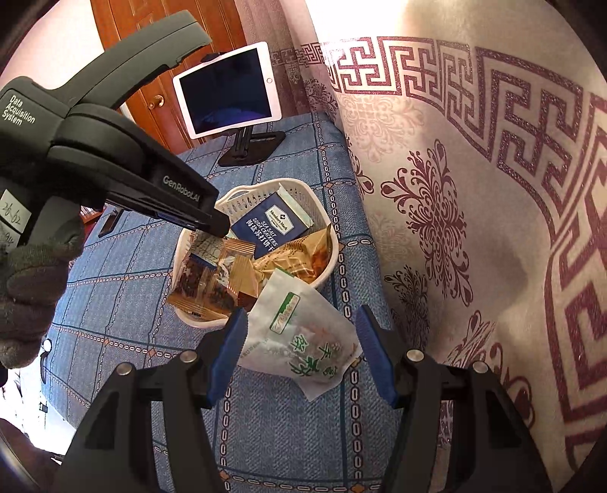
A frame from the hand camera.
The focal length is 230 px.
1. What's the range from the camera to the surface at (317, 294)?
6.7in
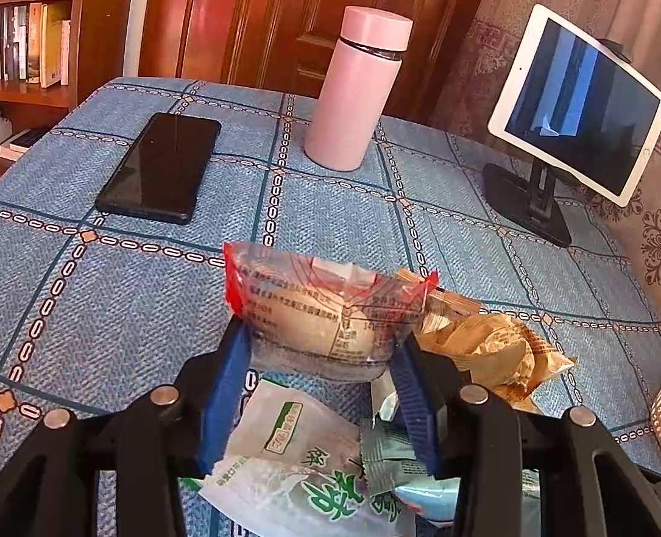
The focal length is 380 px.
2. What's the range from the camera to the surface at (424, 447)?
3.0in
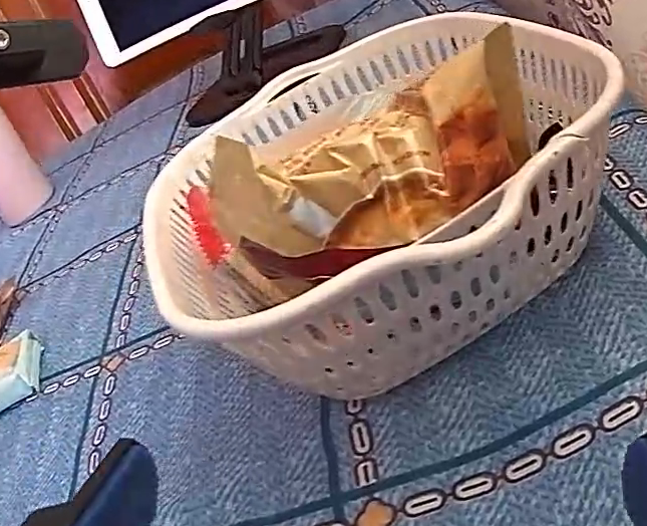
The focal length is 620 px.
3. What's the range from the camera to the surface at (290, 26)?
25.7in
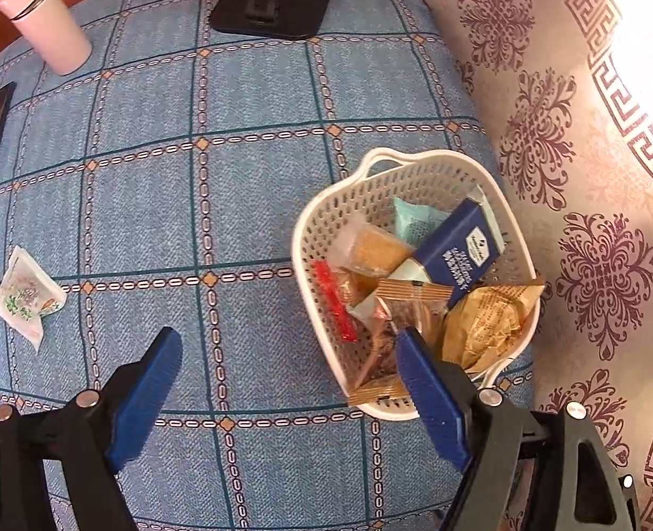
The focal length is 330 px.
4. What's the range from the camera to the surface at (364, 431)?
10.2in
